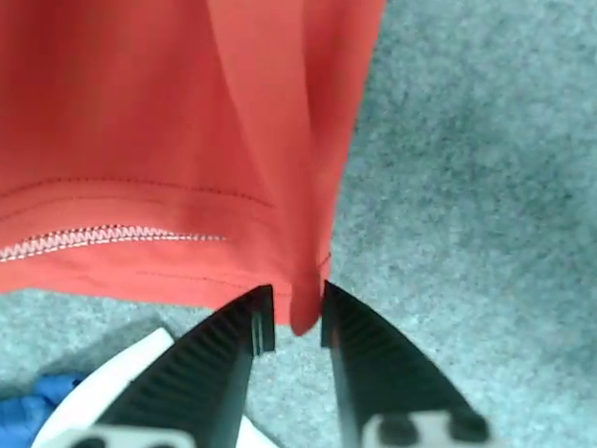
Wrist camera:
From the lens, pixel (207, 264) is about 5.6 inches away.
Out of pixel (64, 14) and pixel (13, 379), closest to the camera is pixel (64, 14).
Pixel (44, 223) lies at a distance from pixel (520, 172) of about 6.1 inches.
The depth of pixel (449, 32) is 5.0 inches.
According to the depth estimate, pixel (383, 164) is 5.6 inches from the camera.
